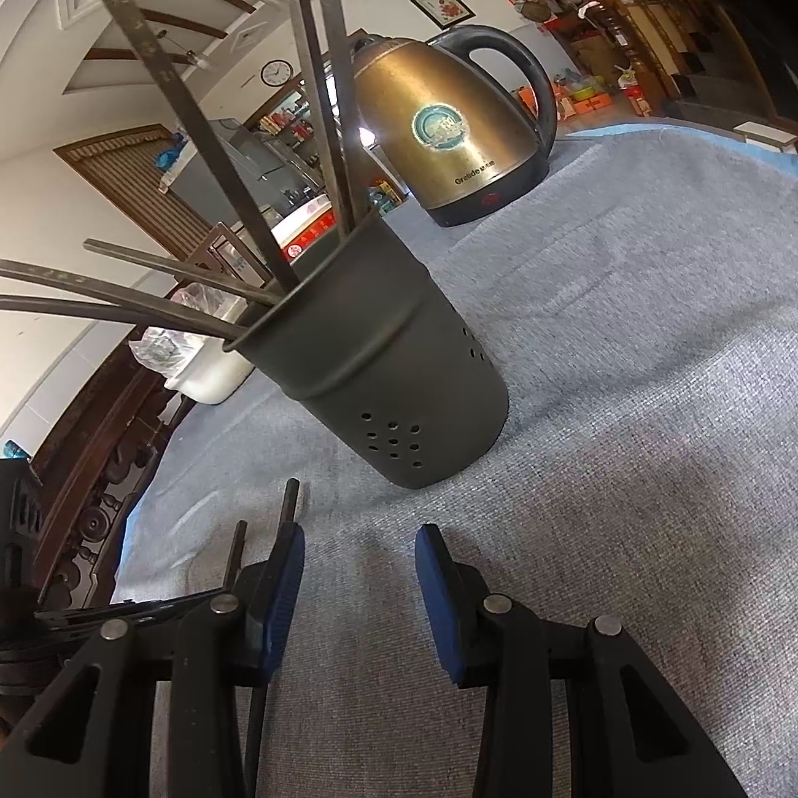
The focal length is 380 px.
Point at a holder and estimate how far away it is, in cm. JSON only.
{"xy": [367, 342], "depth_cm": 11.3}
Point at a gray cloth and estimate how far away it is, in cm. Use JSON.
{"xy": [650, 303], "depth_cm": 12.3}
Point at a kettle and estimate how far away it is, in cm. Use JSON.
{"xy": [466, 145], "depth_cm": 25.4}
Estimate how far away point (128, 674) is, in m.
0.053
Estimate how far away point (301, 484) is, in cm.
23.1
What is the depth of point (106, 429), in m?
0.551
